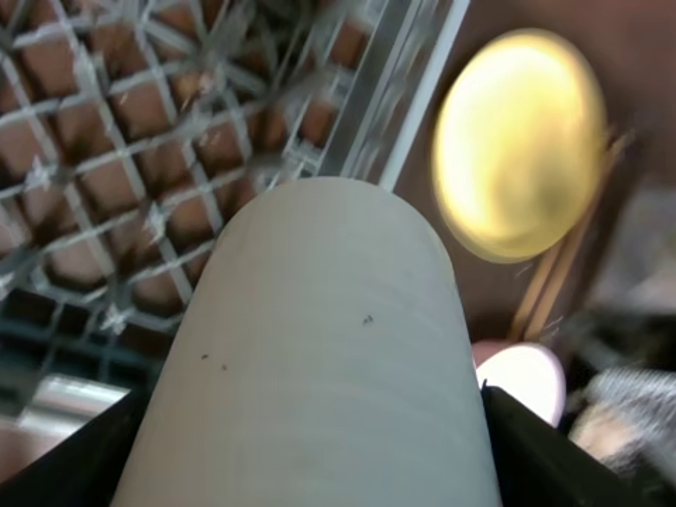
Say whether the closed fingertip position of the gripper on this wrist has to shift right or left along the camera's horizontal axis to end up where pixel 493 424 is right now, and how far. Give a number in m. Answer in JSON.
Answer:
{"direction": "right", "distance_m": 0.035}

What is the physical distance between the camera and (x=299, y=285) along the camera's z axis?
0.087 meters

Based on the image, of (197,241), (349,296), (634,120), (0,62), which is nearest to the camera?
(349,296)

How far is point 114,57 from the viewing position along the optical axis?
27.0 centimetres

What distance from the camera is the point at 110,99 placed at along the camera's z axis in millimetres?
274

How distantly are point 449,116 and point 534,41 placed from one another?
4.03 inches

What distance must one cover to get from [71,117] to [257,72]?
122mm

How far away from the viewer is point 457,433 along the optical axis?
7.4 cm

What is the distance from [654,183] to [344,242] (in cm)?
55.9

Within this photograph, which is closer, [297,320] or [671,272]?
[297,320]

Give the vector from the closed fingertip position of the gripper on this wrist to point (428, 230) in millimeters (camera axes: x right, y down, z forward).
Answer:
(30, -40, 23)

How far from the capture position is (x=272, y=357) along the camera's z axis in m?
0.074

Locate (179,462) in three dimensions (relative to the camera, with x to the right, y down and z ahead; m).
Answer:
(-0.023, 0.030, 0.064)

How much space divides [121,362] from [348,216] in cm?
25.1

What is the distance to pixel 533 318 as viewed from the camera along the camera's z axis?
47.4 cm

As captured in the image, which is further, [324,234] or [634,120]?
[634,120]

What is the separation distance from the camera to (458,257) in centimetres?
42.3

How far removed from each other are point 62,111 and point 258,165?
126 mm

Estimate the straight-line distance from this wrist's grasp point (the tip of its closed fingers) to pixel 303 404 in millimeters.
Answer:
30

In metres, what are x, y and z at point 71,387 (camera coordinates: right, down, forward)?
(-0.144, 0.073, 0.235)

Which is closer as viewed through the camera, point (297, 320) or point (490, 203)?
point (297, 320)

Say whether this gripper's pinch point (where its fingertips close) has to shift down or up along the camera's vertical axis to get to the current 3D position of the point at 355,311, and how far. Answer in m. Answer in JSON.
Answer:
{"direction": "up", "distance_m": 0.023}

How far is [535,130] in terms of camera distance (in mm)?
439

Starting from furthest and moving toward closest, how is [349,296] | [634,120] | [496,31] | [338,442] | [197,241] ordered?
[634,120], [496,31], [197,241], [349,296], [338,442]

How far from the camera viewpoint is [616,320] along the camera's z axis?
0.523 meters

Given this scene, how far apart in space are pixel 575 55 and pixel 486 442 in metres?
0.476

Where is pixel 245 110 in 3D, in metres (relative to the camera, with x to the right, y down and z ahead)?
(-0.064, -0.098, 0.311)
